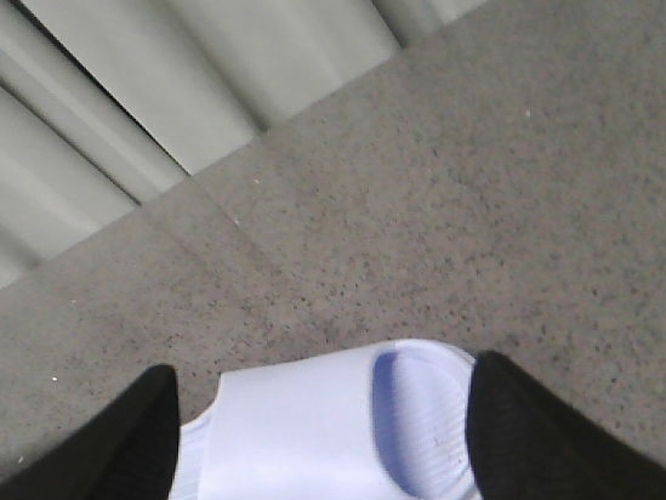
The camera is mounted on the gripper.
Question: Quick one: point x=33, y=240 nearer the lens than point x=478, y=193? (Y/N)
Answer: N.

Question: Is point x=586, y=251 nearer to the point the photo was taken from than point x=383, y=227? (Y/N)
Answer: Y.

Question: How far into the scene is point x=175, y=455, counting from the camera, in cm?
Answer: Estimated at 10.6 cm.

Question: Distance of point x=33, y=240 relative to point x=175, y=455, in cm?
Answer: That's roughly 71.3 cm.

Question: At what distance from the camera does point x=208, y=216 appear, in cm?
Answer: Maybe 56.4 cm.

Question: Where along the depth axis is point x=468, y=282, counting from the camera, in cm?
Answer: It's roughly 32.7 cm from the lens.

